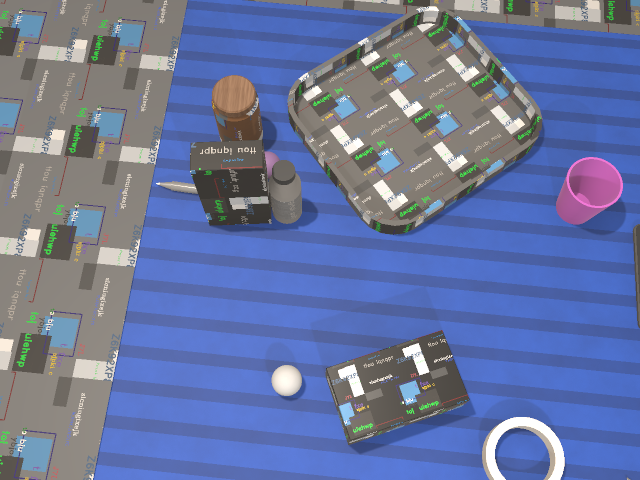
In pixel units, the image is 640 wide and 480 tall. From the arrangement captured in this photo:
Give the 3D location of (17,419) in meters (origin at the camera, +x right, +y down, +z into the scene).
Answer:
(-0.694, 0.412, 1.752)

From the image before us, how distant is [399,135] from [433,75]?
118 mm

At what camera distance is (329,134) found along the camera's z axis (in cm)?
114.0

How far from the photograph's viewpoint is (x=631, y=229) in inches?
42.98

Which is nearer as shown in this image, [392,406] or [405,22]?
[392,406]

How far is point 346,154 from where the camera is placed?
1.128 metres

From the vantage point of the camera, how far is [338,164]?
1.122 metres

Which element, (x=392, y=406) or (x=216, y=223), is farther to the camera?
(x=216, y=223)

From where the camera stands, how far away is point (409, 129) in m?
1.143

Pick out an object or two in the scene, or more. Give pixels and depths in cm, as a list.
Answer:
- ball (286, 380): 97.6 cm
- cup (588, 188): 108.9 cm

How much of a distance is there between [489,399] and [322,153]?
0.409 m

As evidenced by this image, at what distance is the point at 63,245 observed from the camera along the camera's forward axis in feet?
6.232

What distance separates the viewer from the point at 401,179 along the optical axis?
1114 mm

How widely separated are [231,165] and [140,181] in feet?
3.601

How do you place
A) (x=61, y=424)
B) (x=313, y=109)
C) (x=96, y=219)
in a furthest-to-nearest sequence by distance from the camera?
(x=96, y=219), (x=61, y=424), (x=313, y=109)

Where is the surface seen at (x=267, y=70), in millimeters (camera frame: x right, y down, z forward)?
(-81, -262, 1181)

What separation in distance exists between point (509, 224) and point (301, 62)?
40.3cm

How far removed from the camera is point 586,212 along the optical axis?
103.2 cm
